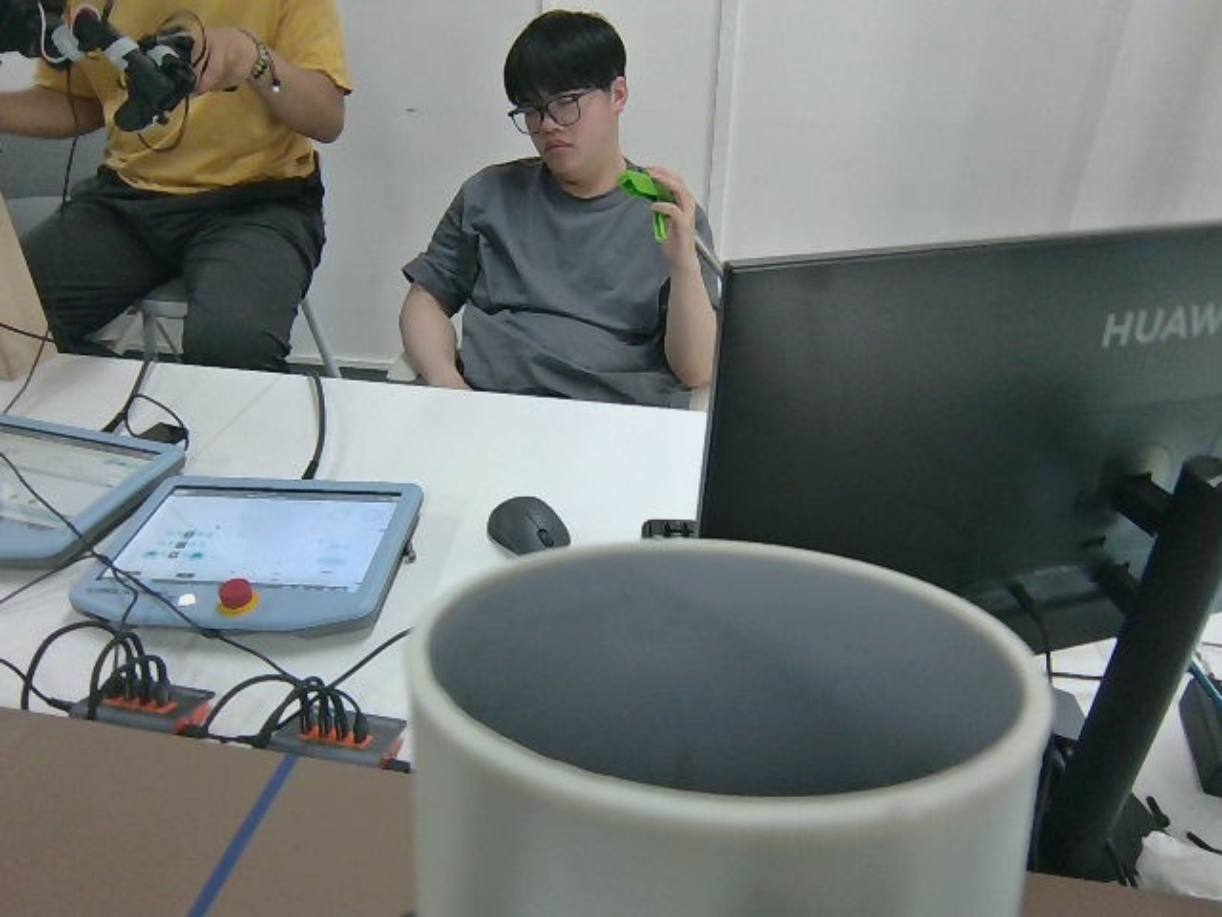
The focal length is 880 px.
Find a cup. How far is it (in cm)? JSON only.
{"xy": [673, 726], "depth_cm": 15.6}
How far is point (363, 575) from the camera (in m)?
0.863
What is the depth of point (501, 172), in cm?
157.7
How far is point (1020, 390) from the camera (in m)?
0.484
